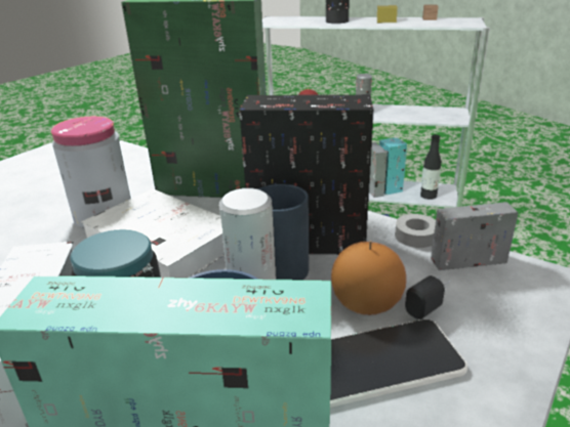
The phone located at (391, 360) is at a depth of 19.2 in.
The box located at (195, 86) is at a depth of 28.8 in.
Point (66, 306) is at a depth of 13.3 in.
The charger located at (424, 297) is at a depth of 20.9 in.
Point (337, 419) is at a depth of 17.3 in.
